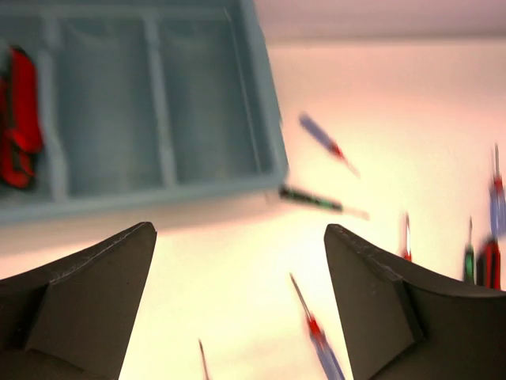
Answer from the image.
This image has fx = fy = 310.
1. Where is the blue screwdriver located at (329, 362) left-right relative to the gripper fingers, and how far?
Looks like 107mm to the right.
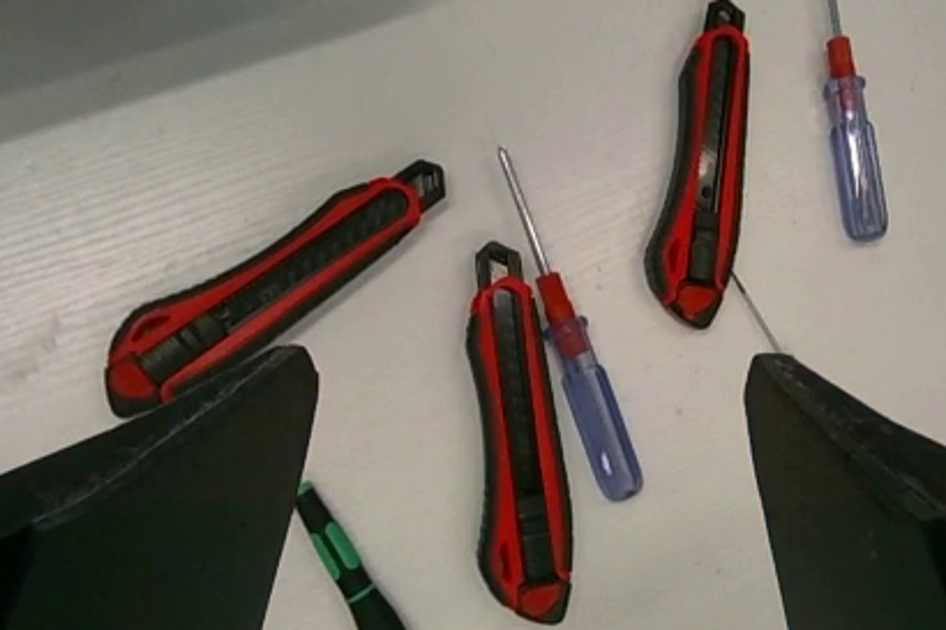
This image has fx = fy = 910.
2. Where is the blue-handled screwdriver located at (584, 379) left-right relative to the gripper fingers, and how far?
Looks like 14mm to the right.
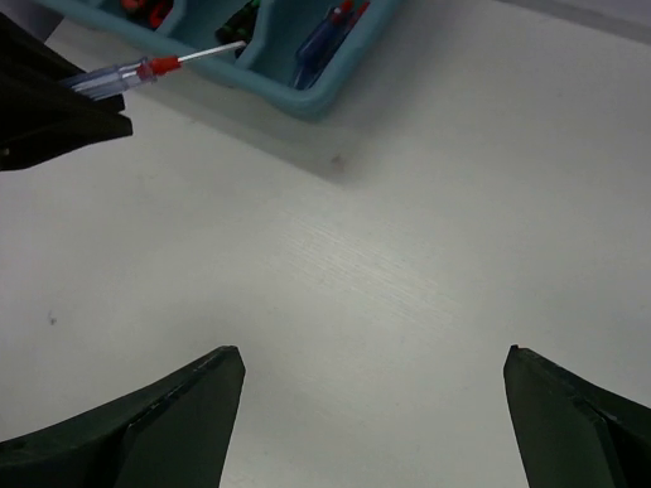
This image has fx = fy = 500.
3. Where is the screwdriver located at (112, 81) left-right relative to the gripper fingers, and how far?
Looks like 156mm to the left.
